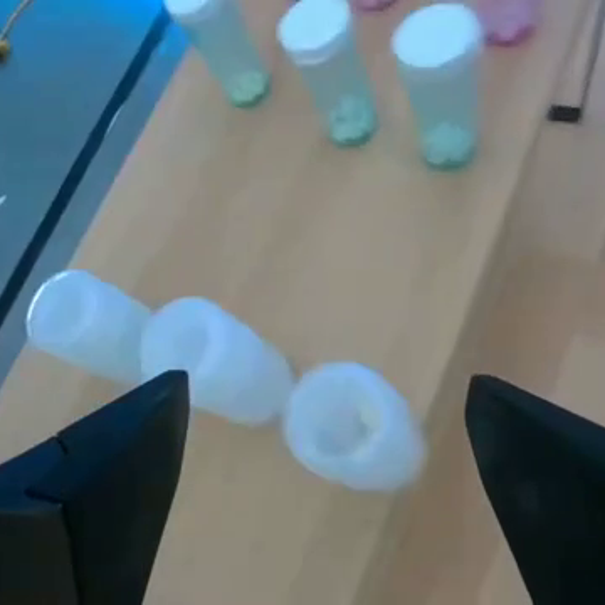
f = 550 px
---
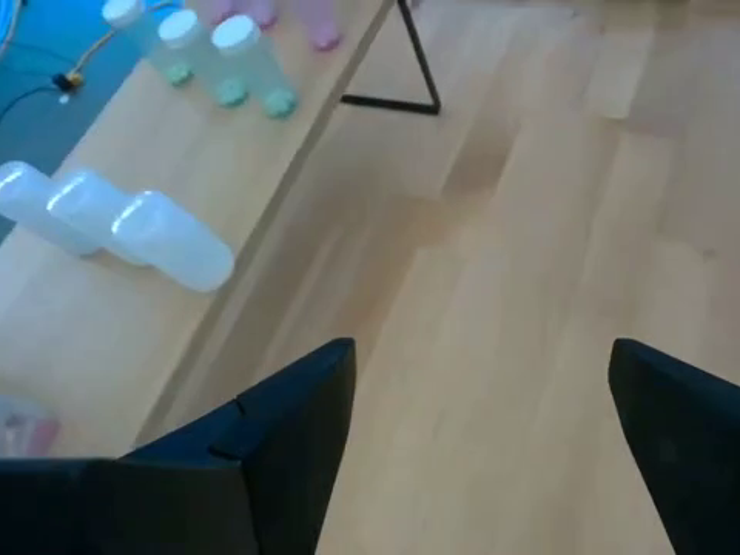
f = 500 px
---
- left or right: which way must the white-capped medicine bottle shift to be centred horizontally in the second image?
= right
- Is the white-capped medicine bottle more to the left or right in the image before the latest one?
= right
